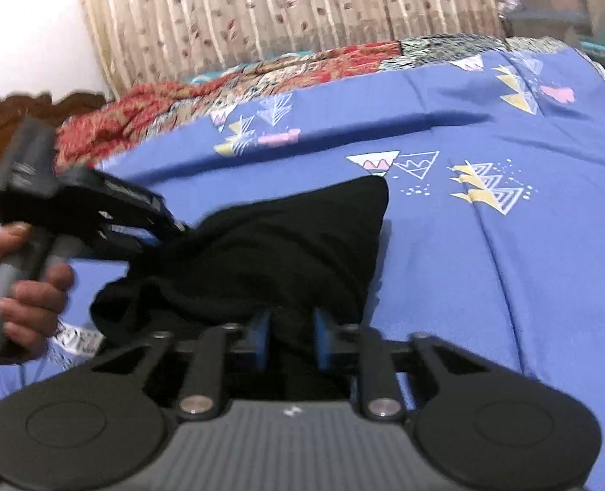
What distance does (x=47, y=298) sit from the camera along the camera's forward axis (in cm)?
15.2

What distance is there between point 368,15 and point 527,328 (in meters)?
1.358

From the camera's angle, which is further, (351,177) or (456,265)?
(351,177)

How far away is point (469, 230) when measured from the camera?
0.267m

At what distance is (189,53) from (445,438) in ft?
5.307

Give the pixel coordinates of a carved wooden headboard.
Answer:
(2, 118)

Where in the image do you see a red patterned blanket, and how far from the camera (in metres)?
[161,105], 0.918 metres

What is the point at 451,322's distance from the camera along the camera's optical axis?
0.196 metres

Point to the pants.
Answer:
(263,254)

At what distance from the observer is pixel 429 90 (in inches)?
20.50

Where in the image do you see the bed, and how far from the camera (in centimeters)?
[489, 262], 22.8 centimeters

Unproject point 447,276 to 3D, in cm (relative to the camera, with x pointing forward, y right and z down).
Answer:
(23.0, 11.4, 2.5)

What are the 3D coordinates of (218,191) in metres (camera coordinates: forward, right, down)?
(0.532, -0.145, -0.093)

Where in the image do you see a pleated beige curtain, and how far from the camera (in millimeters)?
(254,10), 1084 millimeters

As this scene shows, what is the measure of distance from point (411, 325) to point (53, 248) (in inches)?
10.07

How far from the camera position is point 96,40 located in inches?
45.62

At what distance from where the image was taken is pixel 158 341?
8.0 cm

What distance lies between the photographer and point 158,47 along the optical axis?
1.224 m

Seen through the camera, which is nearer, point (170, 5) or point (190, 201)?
point (190, 201)

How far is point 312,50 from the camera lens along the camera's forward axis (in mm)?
1198

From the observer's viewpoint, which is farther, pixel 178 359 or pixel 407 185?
pixel 407 185

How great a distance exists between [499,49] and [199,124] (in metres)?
0.757
